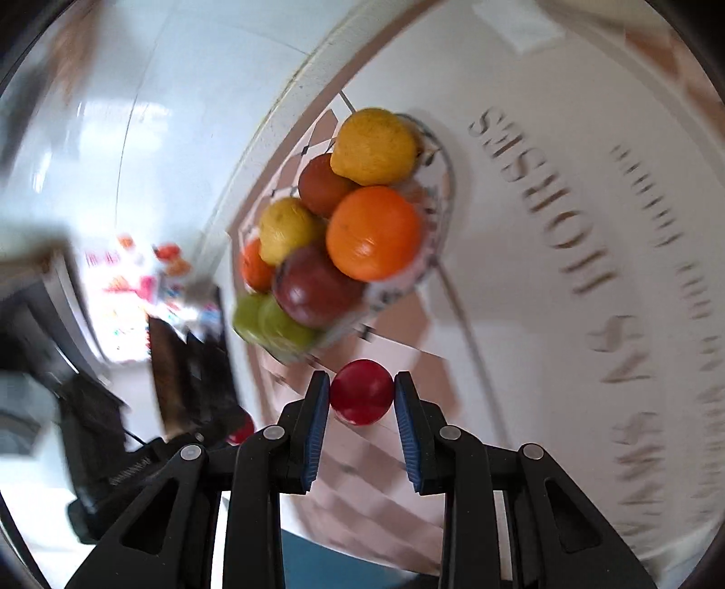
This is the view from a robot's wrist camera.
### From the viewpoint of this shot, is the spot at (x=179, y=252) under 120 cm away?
Yes.

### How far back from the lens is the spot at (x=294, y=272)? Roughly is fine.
20 cm.

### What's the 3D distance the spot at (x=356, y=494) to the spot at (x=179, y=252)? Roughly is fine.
55 cm.

